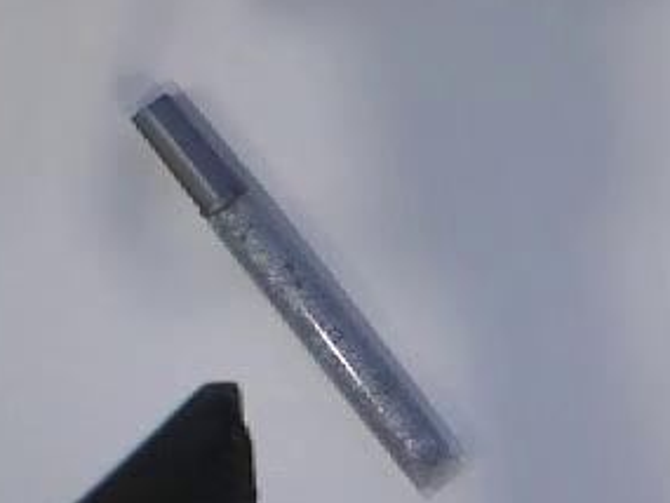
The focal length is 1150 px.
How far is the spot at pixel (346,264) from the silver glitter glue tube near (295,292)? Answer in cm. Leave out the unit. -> 1.8
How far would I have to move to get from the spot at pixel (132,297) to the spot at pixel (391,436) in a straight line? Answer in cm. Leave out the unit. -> 7.8
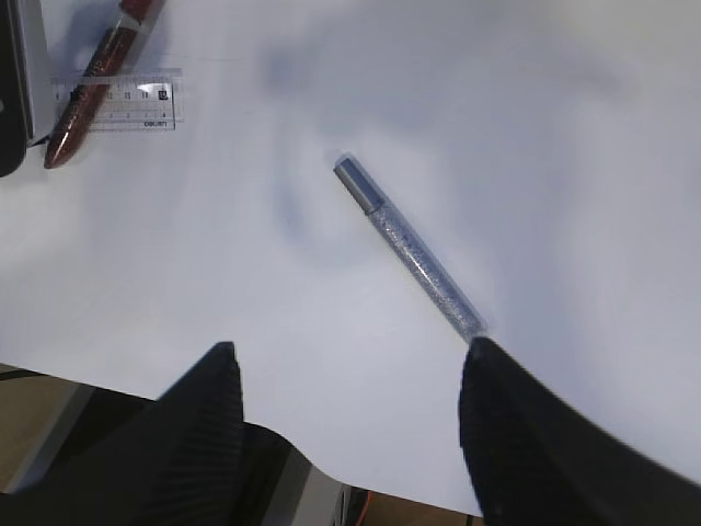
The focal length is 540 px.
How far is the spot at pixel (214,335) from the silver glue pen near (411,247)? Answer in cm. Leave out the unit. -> 13.3
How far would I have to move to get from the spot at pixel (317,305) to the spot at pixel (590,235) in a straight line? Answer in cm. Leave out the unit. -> 16.1
